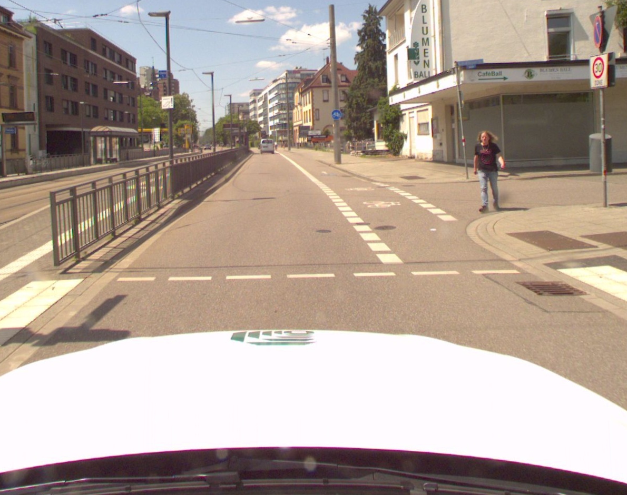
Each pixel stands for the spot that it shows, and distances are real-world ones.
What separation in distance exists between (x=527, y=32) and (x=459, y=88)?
7576 millimetres

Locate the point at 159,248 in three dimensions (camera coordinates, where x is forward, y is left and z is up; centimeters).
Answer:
(719, 218, -2)

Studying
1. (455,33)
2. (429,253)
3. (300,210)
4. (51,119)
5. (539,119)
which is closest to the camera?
(429,253)

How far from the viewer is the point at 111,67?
71061 millimetres

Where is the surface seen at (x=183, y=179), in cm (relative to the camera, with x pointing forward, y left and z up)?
(1349, 354, 177)

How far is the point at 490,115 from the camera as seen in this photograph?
20032 mm

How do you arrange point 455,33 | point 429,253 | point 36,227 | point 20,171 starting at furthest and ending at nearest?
point 20,171 → point 455,33 → point 36,227 → point 429,253

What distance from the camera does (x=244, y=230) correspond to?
845 cm

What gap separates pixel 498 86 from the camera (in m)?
19.0

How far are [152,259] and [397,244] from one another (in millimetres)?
3394

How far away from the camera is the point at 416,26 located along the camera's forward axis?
963 inches

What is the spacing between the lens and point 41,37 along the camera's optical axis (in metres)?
47.5

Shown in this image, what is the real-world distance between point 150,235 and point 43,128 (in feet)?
163

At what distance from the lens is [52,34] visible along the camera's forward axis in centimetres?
5018

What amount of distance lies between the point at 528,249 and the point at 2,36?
160 feet

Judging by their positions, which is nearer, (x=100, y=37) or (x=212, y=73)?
(x=212, y=73)

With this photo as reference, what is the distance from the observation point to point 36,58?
155 ft

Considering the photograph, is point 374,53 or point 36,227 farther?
point 374,53

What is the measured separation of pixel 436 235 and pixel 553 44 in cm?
2408

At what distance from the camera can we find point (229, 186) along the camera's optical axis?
1669 centimetres

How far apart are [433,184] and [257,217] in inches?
296

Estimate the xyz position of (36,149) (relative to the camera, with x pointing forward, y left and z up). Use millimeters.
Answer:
(48538, 28129, 9444)

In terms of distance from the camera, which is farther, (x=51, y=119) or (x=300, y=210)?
(x=51, y=119)
